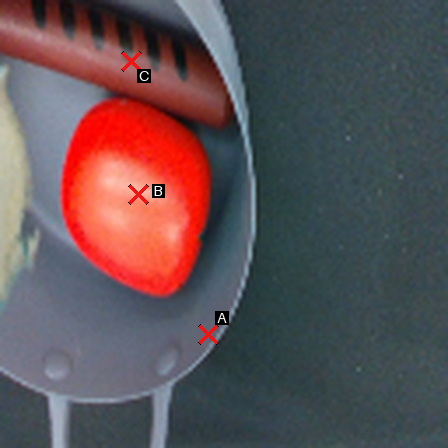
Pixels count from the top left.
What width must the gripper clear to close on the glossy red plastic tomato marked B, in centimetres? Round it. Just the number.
6
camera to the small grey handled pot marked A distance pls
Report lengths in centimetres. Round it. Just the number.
17
